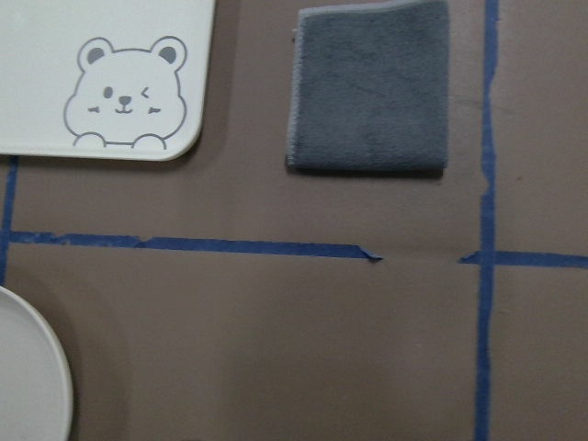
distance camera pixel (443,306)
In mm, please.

304 millimeters

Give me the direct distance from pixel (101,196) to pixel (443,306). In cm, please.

28.6 centimeters

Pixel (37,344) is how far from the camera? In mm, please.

347 millimeters

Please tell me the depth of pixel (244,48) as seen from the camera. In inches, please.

13.8 inches

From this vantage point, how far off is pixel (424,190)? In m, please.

0.315 meters

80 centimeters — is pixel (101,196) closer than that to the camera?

Yep

